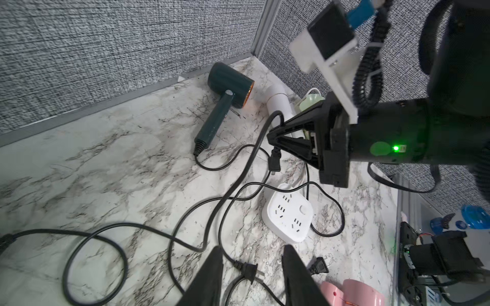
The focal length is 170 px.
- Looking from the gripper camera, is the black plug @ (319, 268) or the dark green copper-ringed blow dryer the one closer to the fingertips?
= black plug
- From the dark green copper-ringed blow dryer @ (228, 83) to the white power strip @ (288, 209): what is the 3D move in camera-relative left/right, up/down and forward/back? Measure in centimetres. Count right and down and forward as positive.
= +13.1, +27.2, -8.0
